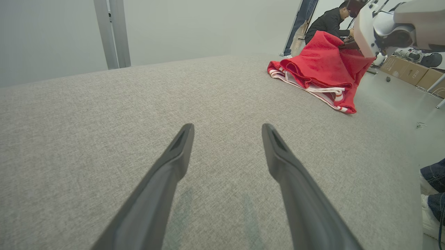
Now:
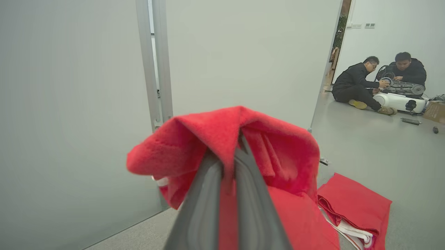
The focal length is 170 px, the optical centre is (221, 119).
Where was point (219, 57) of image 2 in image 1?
out of view
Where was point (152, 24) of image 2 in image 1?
out of view
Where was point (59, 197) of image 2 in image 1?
out of view
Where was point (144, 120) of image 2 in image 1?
out of view
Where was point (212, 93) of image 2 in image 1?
out of view
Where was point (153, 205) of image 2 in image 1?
hidden
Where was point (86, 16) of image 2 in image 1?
out of view
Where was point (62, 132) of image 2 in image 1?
out of view
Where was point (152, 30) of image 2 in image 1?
out of view
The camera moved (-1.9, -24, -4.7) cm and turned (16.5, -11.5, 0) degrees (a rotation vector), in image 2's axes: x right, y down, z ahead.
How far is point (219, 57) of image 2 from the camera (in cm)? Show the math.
Same point in image 1: out of view, so can't triangulate
Estimated depth ≈ 63.3 cm
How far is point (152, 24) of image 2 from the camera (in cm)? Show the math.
Same point in image 1: out of view, so can't triangulate
Estimated depth ≈ 48.4 cm
